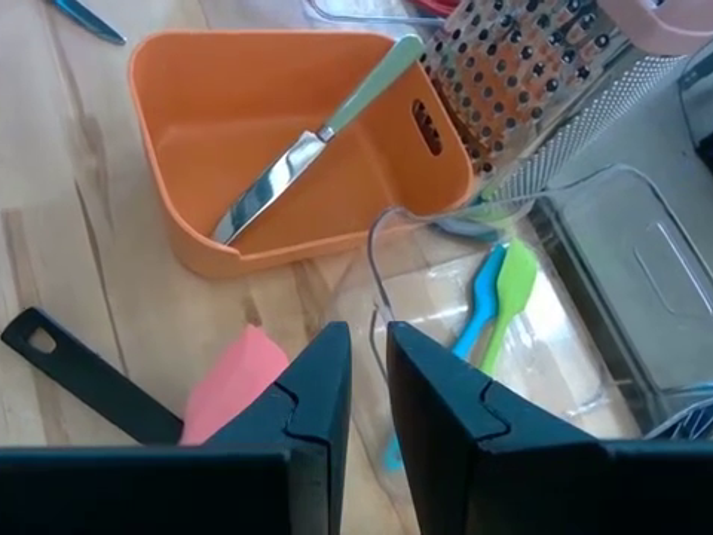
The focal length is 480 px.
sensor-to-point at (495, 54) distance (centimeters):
31.4
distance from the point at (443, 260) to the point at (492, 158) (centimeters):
9.3
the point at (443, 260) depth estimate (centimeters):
39.4
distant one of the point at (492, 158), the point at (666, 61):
point at (492, 158)
